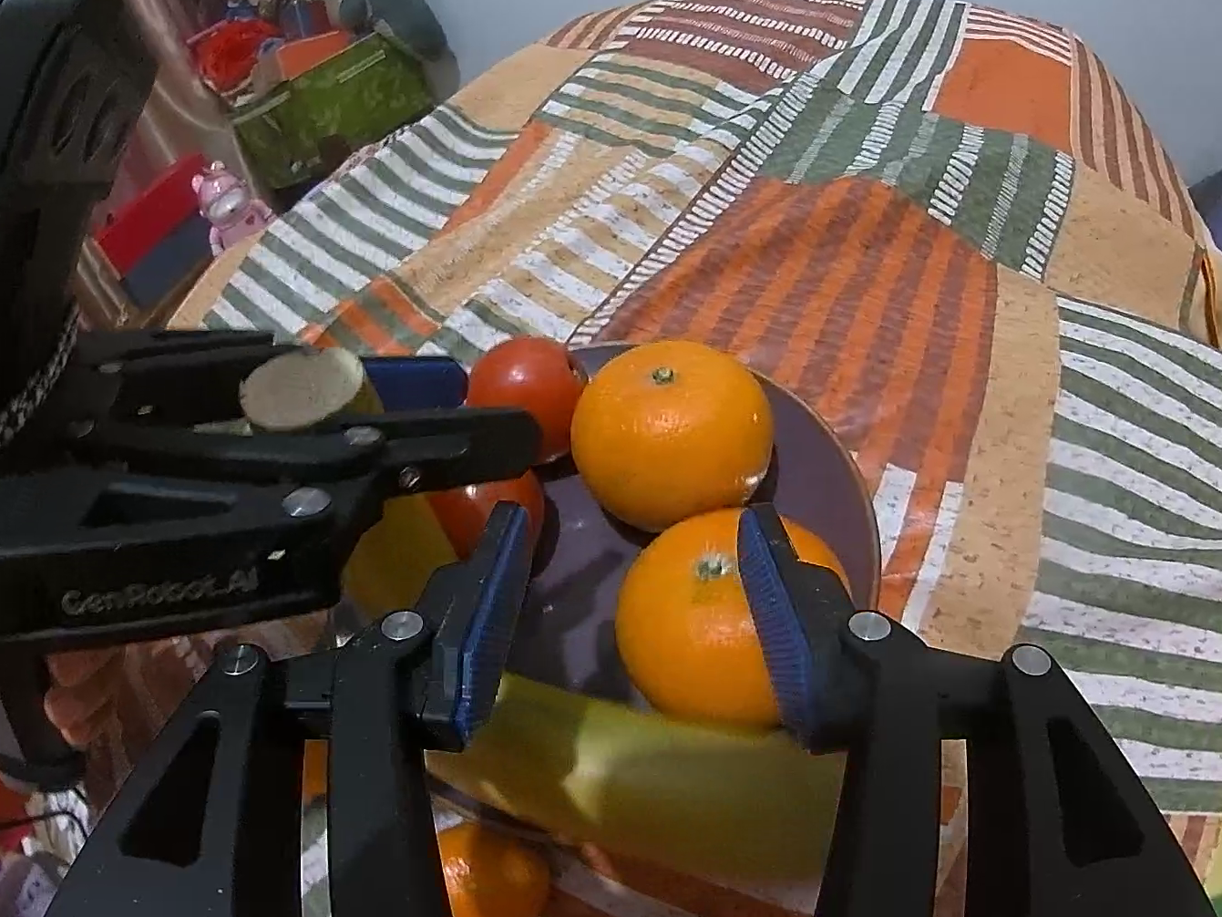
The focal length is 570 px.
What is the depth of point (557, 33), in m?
0.470
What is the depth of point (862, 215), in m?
0.276
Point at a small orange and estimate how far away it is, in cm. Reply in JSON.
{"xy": [673, 422], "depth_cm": 16.5}
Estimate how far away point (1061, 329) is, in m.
0.203
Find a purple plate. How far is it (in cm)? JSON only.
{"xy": [567, 620], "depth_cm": 17.4}
